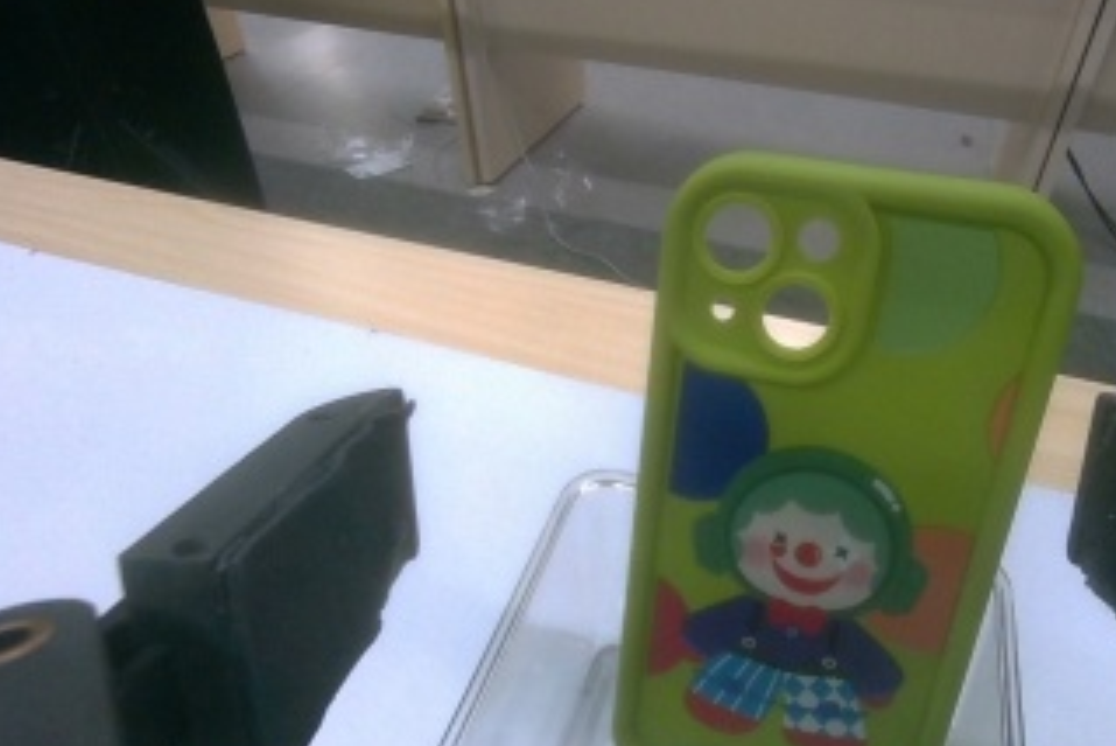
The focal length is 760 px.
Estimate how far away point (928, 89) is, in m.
1.441
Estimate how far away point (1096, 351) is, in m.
1.429
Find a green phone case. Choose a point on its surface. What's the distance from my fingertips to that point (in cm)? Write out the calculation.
Where the fingertips would meet: at (730, 431), depth ≈ 11.2 cm
Green phone case: at (841, 478), depth ≈ 15.6 cm
Ahead = object depth - fingertip depth = 15.6 - 11.2 = 4.4 cm
Right of the fingertips ≈ 2.6 cm
Down from the fingertips ≈ 1.3 cm
Straight-line distance = sqrt(ahead^2 + right^2 + down^2) = sqrt(4.4^2 + 2.6^2 + 1.3^2) = 5.3 cm
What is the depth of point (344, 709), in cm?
21.2
